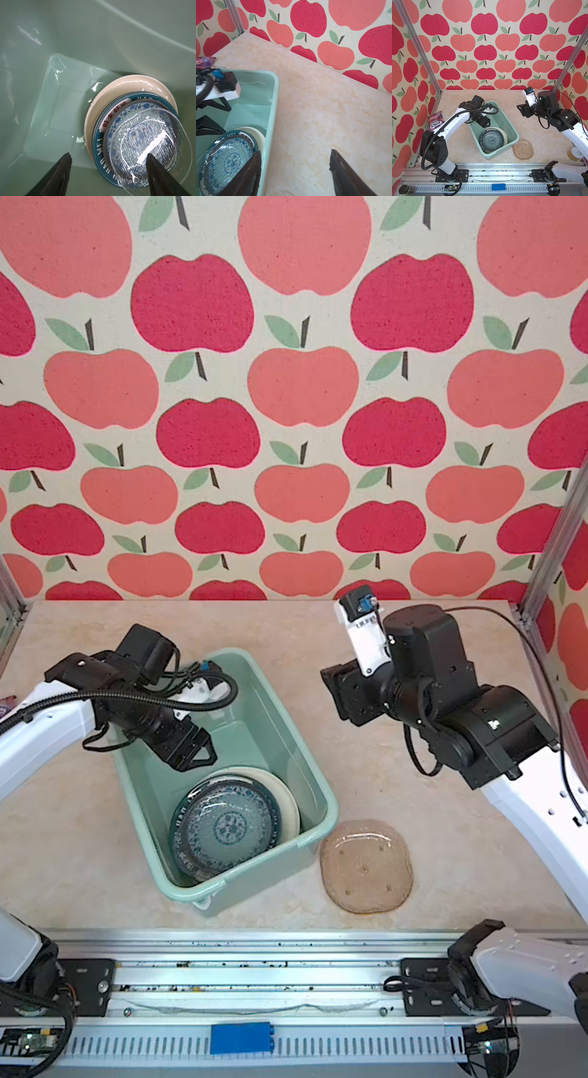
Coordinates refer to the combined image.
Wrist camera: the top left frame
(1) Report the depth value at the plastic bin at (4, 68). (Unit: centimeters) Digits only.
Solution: 12.4
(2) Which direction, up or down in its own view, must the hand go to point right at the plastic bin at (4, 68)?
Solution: up
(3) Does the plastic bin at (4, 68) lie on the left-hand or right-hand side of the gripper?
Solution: left
